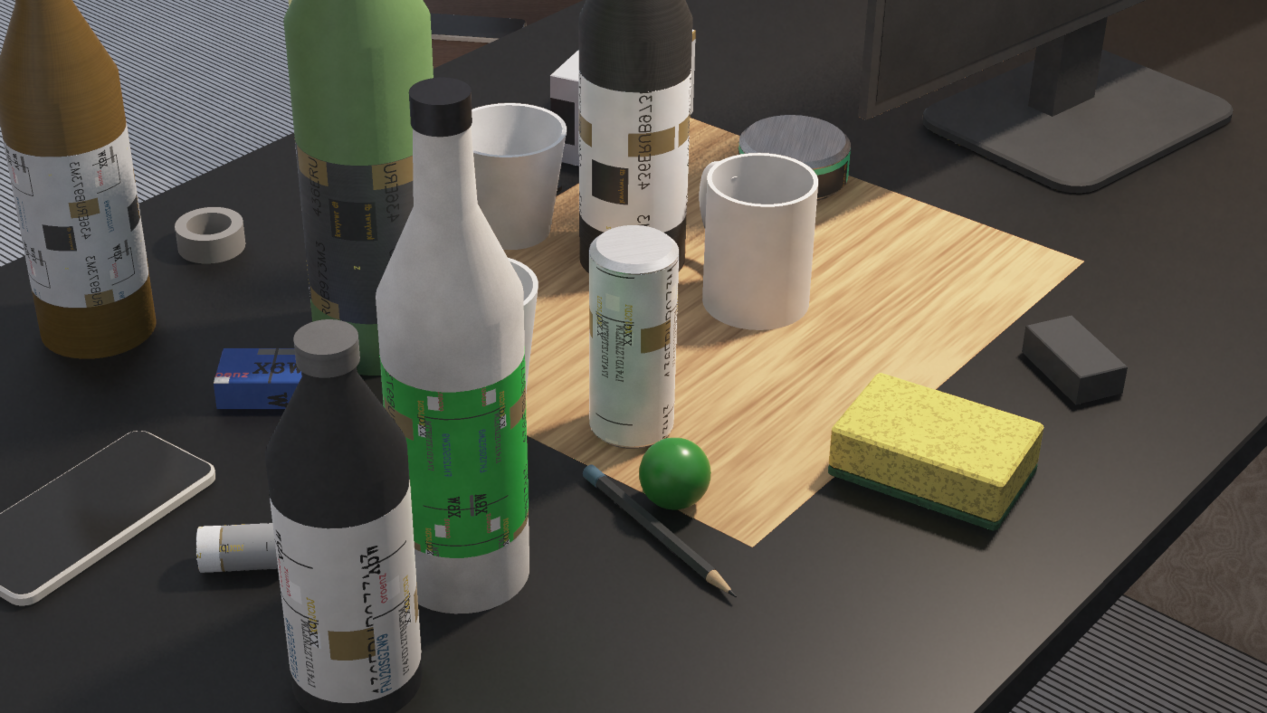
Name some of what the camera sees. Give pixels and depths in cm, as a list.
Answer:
- mug [757,239]: 126.7 cm

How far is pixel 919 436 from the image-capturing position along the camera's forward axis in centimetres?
114.8

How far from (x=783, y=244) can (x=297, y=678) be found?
1.501ft

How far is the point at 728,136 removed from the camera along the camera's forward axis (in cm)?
154.2

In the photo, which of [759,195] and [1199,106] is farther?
[1199,106]

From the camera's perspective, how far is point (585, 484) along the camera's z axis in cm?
116.4

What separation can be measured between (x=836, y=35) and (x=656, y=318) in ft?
2.11

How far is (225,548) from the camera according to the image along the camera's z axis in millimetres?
1077

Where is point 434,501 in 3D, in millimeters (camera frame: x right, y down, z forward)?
(-106, 77, 1023)

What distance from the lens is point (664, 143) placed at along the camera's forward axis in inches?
51.01

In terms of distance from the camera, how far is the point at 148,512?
112.3cm

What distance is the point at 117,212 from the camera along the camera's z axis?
1225 millimetres

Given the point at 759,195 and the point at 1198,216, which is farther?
the point at 1198,216

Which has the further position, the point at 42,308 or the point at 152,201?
the point at 152,201

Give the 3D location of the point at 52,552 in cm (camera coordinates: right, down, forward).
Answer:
(-33.0, 11.1, 109.2)

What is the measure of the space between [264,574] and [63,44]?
347mm

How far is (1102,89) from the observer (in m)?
1.60

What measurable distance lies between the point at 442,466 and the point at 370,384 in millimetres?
253
